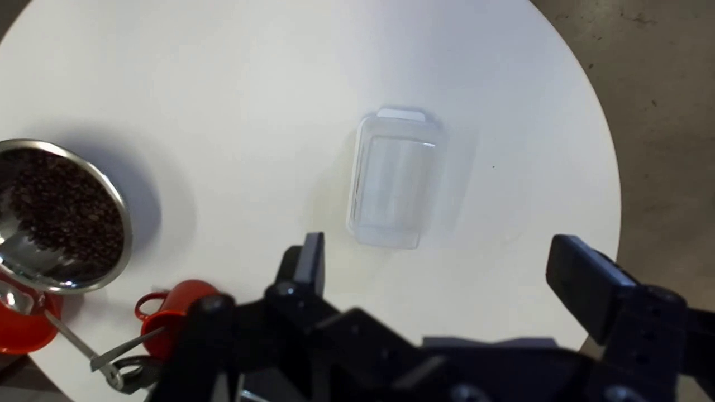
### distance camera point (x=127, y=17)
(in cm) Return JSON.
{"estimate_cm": 47.1}

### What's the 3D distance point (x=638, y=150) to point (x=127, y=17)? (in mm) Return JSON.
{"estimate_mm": 1482}

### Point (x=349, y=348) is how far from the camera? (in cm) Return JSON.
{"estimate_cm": 8.7}

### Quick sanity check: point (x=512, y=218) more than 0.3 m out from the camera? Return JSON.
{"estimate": true}

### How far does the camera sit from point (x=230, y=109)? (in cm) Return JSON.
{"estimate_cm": 50.7}

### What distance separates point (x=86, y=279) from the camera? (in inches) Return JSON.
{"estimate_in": 21.1}

